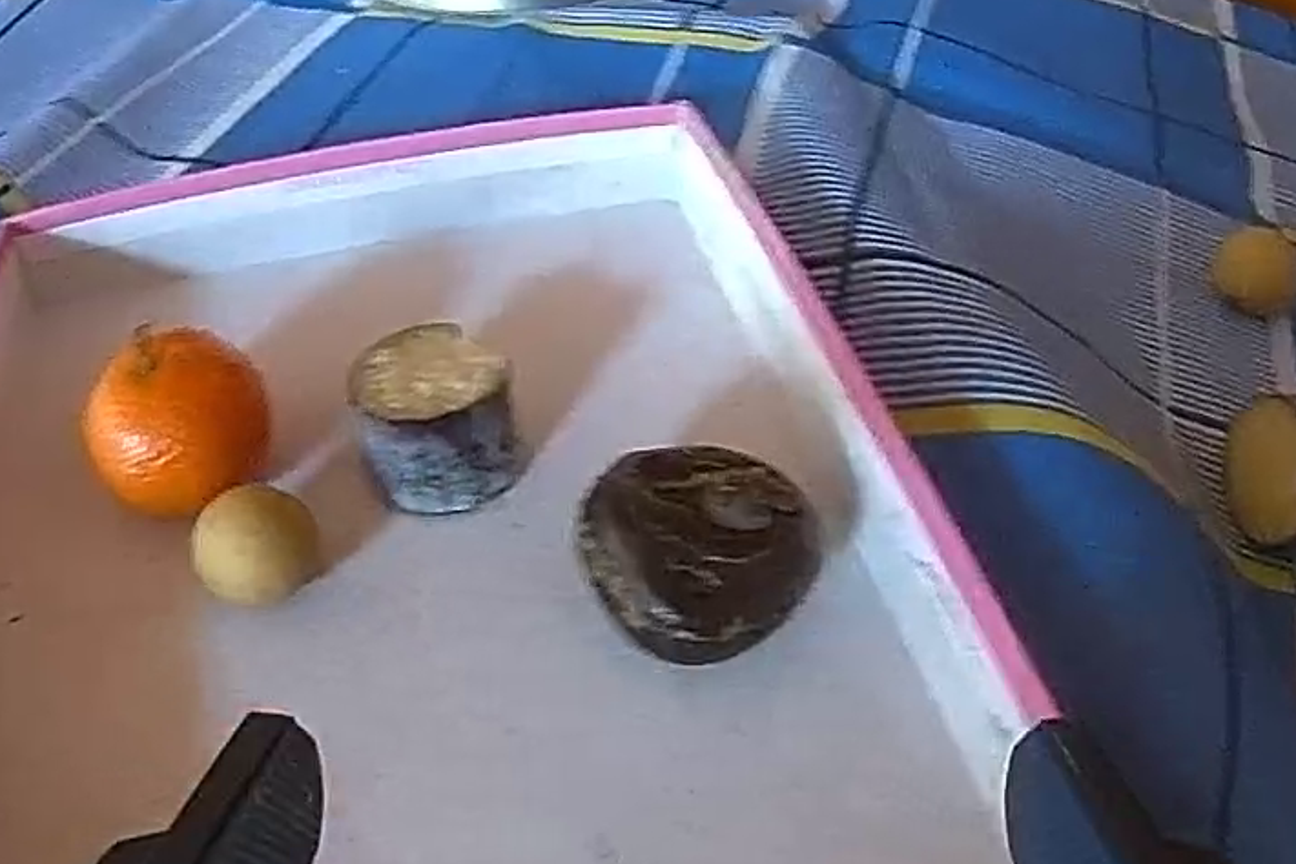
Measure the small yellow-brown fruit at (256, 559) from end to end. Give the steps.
True span ≈ 2.3 cm
Edge pixels: (256, 483), (256, 604)
Span in pixels = 604 − 483 = 121 px
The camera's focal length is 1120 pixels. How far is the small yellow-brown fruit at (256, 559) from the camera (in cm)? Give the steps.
Depth = focal length × true span / span in pixels = 1120 × 2.3 / 121 = 21.3 cm
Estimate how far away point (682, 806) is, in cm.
18.7
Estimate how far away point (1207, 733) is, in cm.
18.0
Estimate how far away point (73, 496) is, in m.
0.227
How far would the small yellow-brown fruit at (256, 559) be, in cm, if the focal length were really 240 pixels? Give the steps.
Depth = focal length × true span / span in pixels = 240 × 2.3 / 121 = 4.6 cm
